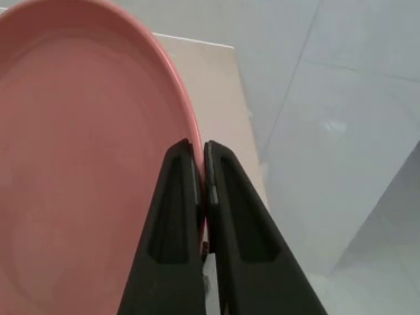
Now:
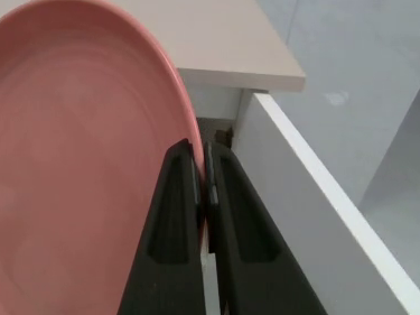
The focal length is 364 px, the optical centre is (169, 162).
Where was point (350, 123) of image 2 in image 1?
[335, 186]
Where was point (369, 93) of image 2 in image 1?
[355, 161]
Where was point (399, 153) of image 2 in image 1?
[383, 207]
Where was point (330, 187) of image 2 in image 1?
out of view
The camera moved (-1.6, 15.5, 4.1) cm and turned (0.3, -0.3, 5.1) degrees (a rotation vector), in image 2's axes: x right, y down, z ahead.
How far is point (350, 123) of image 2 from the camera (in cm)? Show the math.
Match in image 1: (335, 186)
Lens distortion: small
With the camera's turn undone = (335, 186) rotated by (-0.3, 0.3, -5.1) degrees = (339, 173)
Parallax in y = 173 - 123 = 50 px
Pixels from centre = 173 - 162 = 11 px
Depth = (focal length * move down - pixels from centre * move ahead) / parallax = (364 * 15.5 - 11 * 4.1) / 50 = (5642 - 45.1) / 50 = 5596.9 / 50 = 111.9 cm
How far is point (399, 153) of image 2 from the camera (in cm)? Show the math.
Match in image 1: (383, 207)
Lens distortion: too large to triangulate
Depth ~ 145.6 cm
